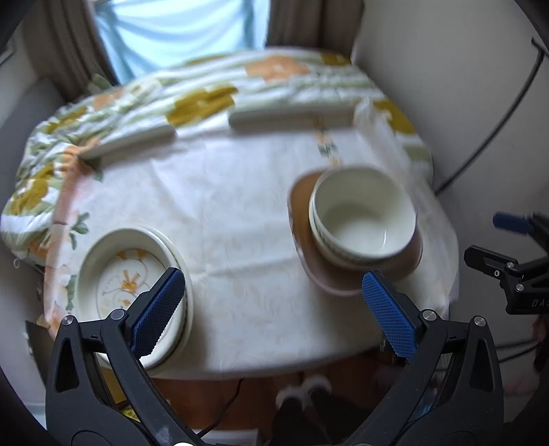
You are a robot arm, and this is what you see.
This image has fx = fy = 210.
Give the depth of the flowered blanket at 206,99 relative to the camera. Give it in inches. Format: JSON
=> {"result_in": 25.9}
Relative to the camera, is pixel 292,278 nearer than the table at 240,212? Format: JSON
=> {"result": true}
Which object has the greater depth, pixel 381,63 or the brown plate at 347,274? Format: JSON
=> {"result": "pixel 381,63"}
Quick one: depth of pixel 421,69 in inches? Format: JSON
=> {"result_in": 21.3}
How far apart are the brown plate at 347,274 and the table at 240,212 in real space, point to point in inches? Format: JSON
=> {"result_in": 5.6}
